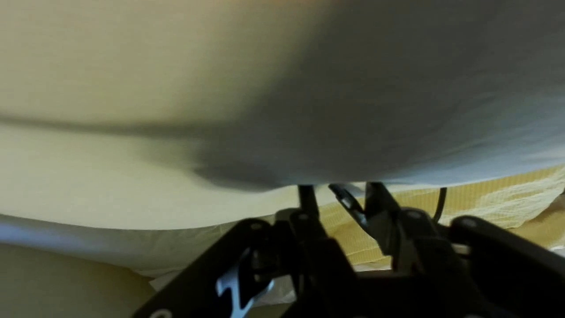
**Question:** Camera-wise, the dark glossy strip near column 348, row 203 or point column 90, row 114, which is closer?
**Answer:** point column 90, row 114

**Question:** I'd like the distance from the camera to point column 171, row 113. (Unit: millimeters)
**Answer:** around 95 millimeters

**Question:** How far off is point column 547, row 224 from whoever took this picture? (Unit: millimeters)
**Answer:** around 802 millimeters

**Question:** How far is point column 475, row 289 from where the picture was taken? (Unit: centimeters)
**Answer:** around 7.9 centimeters

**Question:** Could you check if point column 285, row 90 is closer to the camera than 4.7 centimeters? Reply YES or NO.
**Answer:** NO

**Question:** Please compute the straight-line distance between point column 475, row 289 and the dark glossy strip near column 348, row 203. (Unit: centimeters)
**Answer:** around 10.9 centimeters

